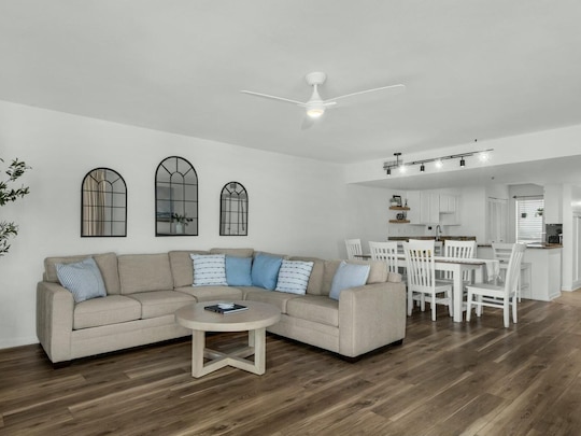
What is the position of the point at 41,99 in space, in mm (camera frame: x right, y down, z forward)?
(-2508, -1191, 3681)

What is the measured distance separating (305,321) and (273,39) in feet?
8.55

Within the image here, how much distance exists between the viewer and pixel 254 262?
16.4 ft

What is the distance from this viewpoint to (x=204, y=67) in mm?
2955

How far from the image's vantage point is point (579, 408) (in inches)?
107

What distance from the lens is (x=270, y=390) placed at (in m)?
2.86

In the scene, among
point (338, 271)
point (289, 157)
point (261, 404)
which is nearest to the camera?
point (261, 404)

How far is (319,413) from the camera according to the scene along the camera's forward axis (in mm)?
2523

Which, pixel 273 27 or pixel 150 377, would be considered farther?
pixel 150 377

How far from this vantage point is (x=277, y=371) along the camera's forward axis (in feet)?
10.6

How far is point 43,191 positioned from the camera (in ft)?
13.0

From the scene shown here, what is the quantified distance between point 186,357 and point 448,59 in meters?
3.36

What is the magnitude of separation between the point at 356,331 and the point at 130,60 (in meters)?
2.95

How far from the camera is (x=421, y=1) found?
2131 millimetres

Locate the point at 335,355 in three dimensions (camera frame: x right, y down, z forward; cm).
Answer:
(42, 132, 365)

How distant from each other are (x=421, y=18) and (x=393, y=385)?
260cm

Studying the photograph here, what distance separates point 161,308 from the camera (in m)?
3.84

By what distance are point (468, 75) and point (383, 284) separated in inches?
80.4

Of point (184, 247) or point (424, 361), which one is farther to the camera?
point (184, 247)

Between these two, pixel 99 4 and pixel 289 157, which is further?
pixel 289 157

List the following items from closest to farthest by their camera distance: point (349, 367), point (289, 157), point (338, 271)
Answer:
point (349, 367), point (338, 271), point (289, 157)

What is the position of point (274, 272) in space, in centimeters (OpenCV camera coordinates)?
(-20, 68, 467)

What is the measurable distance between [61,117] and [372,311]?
391cm
